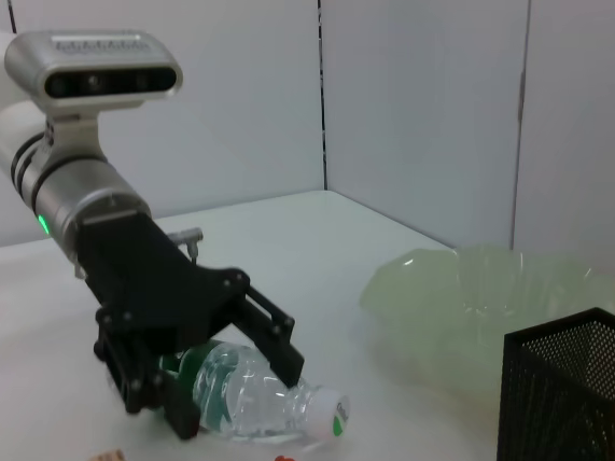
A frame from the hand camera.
For the point at column 408, row 196 versus the point at column 614, row 318, closer to the camera is the point at column 614, row 318.
For the bottle @ column 256, row 397 versus the point at column 584, row 305, closer to the camera is the bottle @ column 256, row 397.
For the point at column 292, row 253 versus the point at column 308, row 51, closer to the camera is the point at column 292, row 253.
For the point at column 376, row 436 versus the point at column 111, row 13, closer to the camera is the point at column 376, row 436.
The direct distance between the point at column 614, row 318 and the bottle @ column 256, row 397 works out to 227 millimeters.
The direct distance between the point at column 408, row 196 and the point at column 111, row 13 works out to 440 millimeters.
